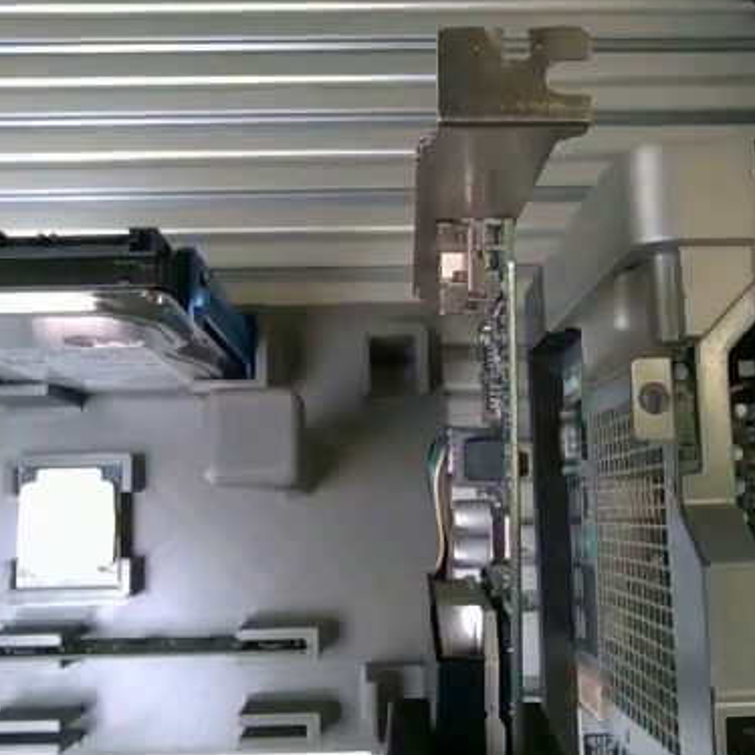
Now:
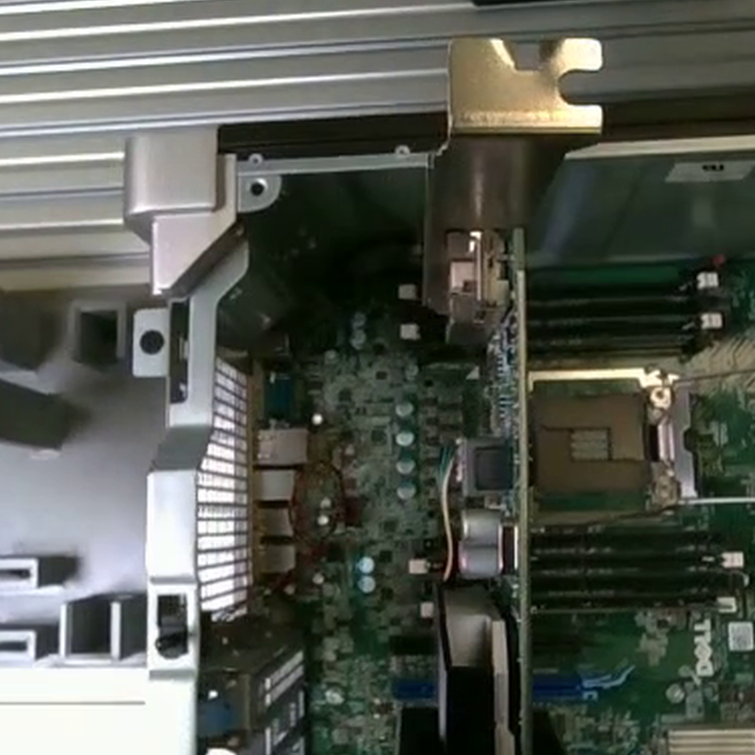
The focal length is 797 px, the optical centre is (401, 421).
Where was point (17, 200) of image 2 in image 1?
[241, 200]
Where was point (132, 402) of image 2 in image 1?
[398, 440]
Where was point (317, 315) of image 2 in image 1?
hidden
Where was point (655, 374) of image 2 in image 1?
out of view
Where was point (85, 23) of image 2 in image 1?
out of view
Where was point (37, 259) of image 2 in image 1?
[270, 269]
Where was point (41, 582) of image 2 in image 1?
[318, 654]
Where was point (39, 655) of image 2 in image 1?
[322, 740]
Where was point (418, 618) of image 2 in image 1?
hidden
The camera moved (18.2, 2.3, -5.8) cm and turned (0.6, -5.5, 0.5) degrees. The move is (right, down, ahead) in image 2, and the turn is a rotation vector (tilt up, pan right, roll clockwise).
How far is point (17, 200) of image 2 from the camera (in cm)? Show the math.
Match in image 1: (241, 200)
Lens distortion: small
Corrected for the turn = (241, 200) rotated by (-0.6, 5.5, -0.5) degrees = (318, 213)
Disparity in x = 318 - 17 = 301 px
Pixels from centre = 318 - 401 = -83 px
Depth = (focal length * move right - pixels from centre * move ahead) / disparity = (797 * 18.2 - (-83) * (-5.8)) / 301 = (14505.4 - 481.4) / 301 = 14024 / 301 = 46.6 cm
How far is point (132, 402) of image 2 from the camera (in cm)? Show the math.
Match in image 1: (398, 440)
Lens distortion: small
Corrected for the turn = (398, 440) rotated by (-0.6, 5.5, -0.5) degrees = (475, 448)
Disparity in x = 475 - 132 = 343 px
Pixels from centre = 475 - 401 = 74 px
Depth = (focal length * move right - pixels from centre * move ahead) / disparity = (797 * 18.2 - 74 * (-5.8)) / 343 = (14505.4 - (-429.2)) / 343 = 14934.6 / 343 = 43.5 cm
